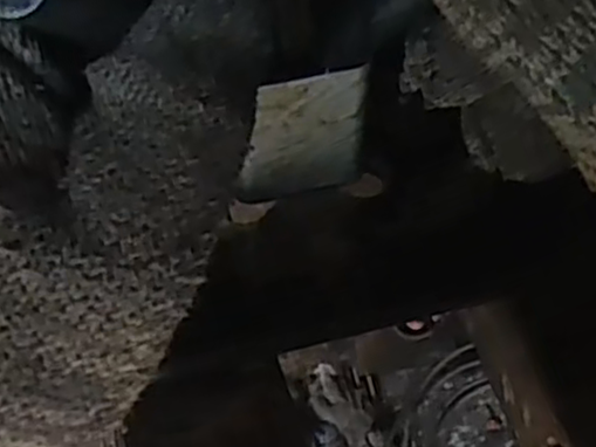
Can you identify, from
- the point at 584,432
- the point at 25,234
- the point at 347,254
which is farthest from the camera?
the point at 347,254

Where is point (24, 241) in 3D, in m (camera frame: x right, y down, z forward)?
(-0.044, 0.003, 0.135)

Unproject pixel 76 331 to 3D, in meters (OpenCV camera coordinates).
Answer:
(-0.038, 0.018, 0.142)

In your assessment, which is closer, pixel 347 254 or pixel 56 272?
pixel 56 272

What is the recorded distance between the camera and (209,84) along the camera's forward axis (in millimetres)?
148

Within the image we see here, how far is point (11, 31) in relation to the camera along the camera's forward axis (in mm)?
136

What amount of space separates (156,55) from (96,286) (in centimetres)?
4.1

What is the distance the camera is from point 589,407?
0.23 m

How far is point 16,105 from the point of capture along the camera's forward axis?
13.9cm

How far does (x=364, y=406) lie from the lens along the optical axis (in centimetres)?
85.0

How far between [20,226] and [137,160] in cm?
2.2

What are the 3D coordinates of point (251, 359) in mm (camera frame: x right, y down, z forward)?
(-14, 40, 242)

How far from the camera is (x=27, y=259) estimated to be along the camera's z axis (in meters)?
0.14

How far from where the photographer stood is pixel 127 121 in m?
0.14

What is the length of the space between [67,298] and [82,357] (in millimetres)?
12

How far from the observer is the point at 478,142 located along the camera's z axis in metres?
0.20

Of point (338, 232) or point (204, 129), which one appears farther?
point (338, 232)

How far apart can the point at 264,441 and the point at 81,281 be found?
112 mm

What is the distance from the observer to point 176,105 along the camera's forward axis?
5.72 inches

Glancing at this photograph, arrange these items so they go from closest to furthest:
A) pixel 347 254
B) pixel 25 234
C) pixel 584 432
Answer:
pixel 25 234
pixel 584 432
pixel 347 254

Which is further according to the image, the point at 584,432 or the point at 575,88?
the point at 584,432

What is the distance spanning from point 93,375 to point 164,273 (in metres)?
0.02

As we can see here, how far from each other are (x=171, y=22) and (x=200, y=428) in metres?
0.13
